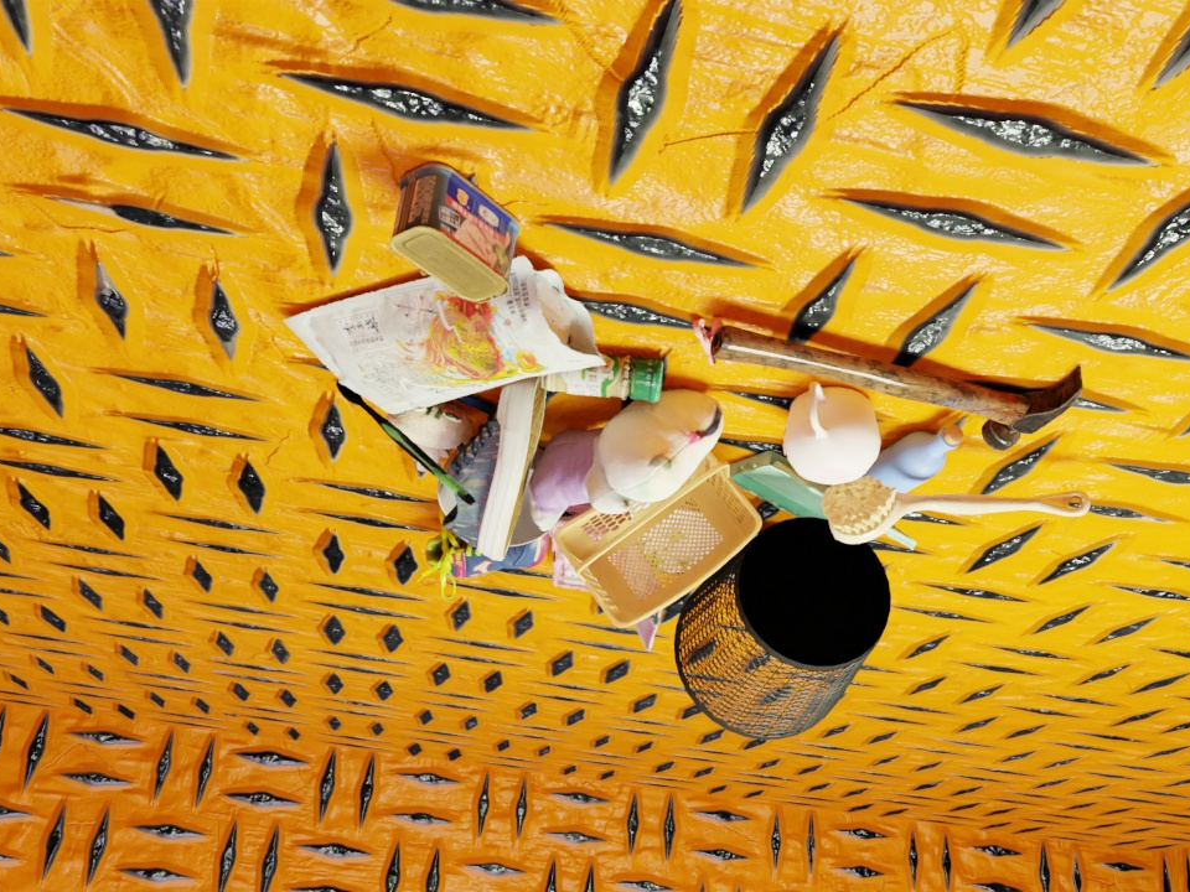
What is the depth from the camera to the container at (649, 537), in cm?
115.9
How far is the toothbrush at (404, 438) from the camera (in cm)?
111.9
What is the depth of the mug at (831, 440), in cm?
105.9
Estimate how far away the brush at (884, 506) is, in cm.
111.0
